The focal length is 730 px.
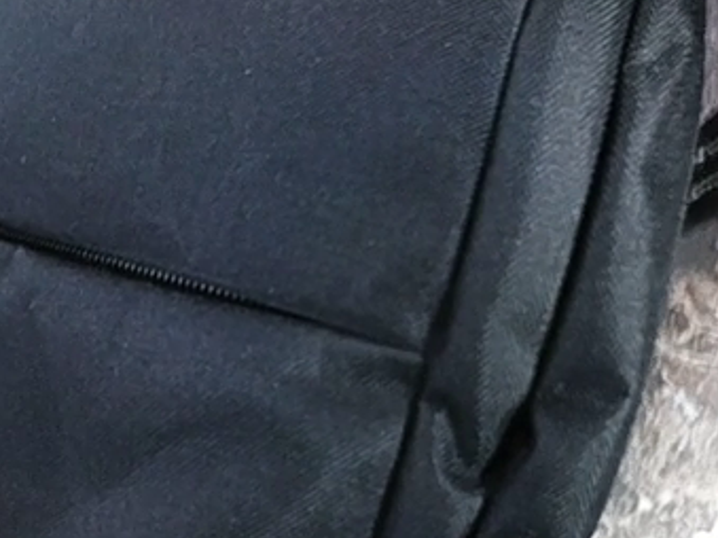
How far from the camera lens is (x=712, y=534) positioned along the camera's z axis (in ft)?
0.703

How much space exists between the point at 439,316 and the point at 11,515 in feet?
0.421

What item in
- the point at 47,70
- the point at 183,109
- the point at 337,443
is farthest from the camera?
the point at 47,70

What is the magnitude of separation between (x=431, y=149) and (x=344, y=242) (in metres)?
0.029

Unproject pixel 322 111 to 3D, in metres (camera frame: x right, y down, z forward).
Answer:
(-0.009, -0.038, 0.173)

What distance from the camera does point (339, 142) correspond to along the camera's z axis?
0.559 ft

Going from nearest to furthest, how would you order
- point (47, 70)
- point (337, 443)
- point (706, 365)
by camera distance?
1. point (337, 443)
2. point (47, 70)
3. point (706, 365)

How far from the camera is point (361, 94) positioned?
0.170m

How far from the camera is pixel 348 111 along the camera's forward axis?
17.1 cm

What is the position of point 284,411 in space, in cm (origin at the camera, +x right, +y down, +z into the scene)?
(-1.7, 3.2, 16.4)

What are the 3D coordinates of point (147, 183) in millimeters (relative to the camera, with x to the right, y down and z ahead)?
(-56, -23, 186)

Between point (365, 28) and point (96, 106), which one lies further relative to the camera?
point (96, 106)

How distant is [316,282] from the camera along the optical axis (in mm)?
168

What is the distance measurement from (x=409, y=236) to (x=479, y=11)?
5.5 cm

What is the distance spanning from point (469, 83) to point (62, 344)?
12.4cm

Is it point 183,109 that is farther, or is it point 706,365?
point 706,365

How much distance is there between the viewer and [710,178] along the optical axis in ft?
0.421

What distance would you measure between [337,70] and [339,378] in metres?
0.073

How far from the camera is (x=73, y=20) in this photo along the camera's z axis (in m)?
0.207

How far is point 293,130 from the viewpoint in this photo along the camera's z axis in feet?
0.573

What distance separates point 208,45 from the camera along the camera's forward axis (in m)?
0.186

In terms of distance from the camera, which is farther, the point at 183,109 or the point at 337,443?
the point at 183,109

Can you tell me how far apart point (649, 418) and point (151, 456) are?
16.1 cm
